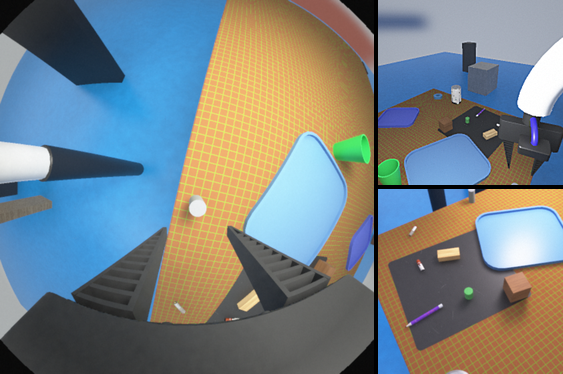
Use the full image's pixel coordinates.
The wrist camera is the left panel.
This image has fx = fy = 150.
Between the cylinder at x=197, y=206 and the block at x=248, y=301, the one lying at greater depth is the block.
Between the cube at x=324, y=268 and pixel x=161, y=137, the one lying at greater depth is pixel x=161, y=137.
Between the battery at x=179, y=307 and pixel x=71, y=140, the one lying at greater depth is pixel x=71, y=140.
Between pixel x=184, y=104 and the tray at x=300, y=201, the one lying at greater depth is pixel x=184, y=104.
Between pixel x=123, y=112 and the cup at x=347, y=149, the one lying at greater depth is pixel x=123, y=112.
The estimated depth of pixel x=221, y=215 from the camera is 264 mm.
